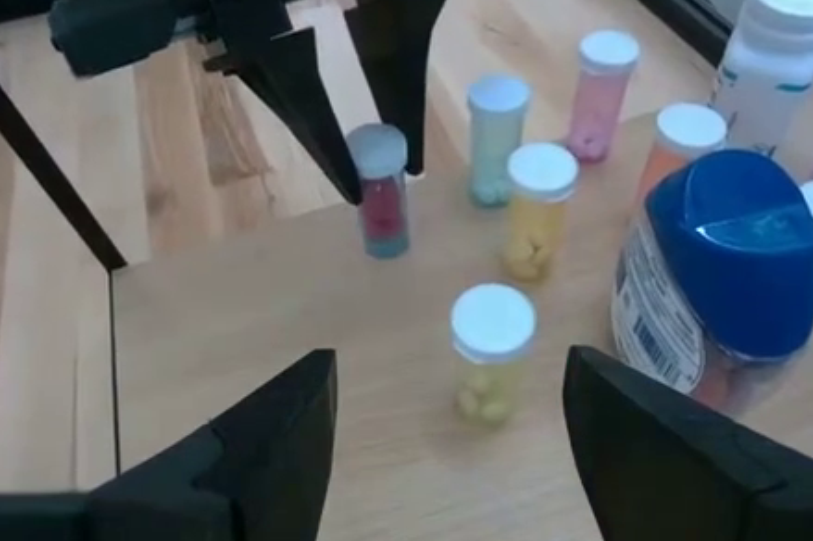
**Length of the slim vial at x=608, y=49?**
2.5 inches

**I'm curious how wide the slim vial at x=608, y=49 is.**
0.9 inches

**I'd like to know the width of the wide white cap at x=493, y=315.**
1.0 inches

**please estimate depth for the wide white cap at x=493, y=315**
7.6 inches

